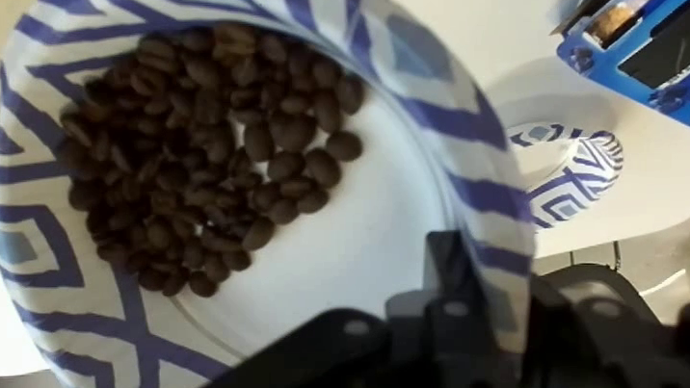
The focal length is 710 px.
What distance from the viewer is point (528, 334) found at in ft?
0.42

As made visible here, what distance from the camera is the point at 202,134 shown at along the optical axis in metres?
0.19

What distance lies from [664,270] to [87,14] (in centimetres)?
308.7

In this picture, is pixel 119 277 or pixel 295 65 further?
pixel 119 277

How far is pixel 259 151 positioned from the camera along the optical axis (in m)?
0.19

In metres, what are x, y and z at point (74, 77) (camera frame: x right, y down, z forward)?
(-0.067, -0.029, 0.175)

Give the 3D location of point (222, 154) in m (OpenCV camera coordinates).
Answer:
(-0.033, -0.011, 0.190)

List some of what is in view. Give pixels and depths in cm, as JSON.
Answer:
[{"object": "plate", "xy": [350, 240], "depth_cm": 19.4}]

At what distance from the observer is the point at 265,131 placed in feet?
0.60

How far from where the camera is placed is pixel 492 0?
42.6 centimetres

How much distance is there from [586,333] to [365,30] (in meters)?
0.07

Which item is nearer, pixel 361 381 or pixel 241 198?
pixel 361 381

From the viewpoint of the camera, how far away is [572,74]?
498 mm

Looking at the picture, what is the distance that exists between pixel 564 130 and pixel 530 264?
38.8 centimetres

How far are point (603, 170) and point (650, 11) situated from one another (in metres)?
0.18

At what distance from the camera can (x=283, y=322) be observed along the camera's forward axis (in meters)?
0.21

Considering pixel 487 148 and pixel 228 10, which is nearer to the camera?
pixel 487 148

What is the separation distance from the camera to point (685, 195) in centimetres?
68.1
